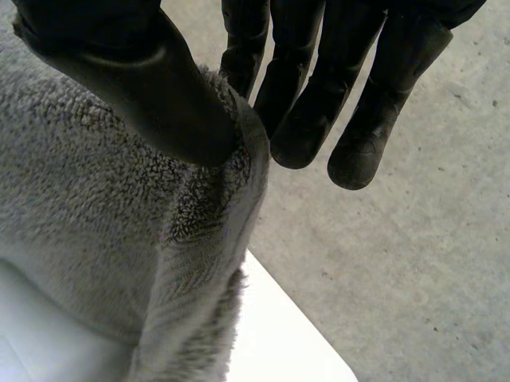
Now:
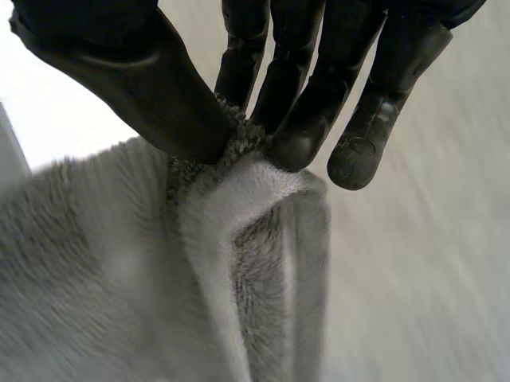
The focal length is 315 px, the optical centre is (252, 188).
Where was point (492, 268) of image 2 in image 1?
[453, 250]
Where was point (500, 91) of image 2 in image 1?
[405, 123]
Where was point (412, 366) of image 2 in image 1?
[428, 350]
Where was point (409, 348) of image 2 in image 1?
[420, 335]
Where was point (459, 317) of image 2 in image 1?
[446, 297]
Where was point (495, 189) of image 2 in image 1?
[430, 191]
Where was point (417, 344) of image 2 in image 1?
[424, 329]
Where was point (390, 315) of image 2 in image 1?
[395, 312]
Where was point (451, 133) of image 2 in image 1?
[385, 160]
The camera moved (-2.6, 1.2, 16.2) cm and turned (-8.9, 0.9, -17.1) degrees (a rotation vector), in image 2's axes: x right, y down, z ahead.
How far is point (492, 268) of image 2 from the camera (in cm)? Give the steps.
Same point in image 1: (453, 250)
Lens distortion: small
With the camera's turn undone = (453, 250) rotated by (8.9, -0.9, 17.1) degrees = (421, 254)
Parallax in x = 421 - 492 = -71 px
Pixels from centre = 421 - 252 = 169 px
Depth = (focal length · move right - pixels from centre · move ahead) / parallax = (315 · (-2.6) - 169 · 16.2) / (-71) = (-819 - 2737.8) / (-71) = -3556.8 / (-71) = 50.1 cm
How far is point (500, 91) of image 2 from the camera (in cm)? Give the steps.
Same point in image 1: (405, 123)
Lens distortion: small
With the camera's turn undone = (405, 123) rotated by (8.9, -0.9, 17.1) degrees = (424, 121)
Parallax in x = 424 - 500 = -76 px
Pixels from centre = 424 - 252 = 172 px
Depth = (focal length · move right - pixels from centre · move ahead) / parallax = (315 · (-2.6) - 172 · 16.2) / (-76) = (-819 - 2786.4) / (-76) = -3605.4 / (-76) = 47.4 cm
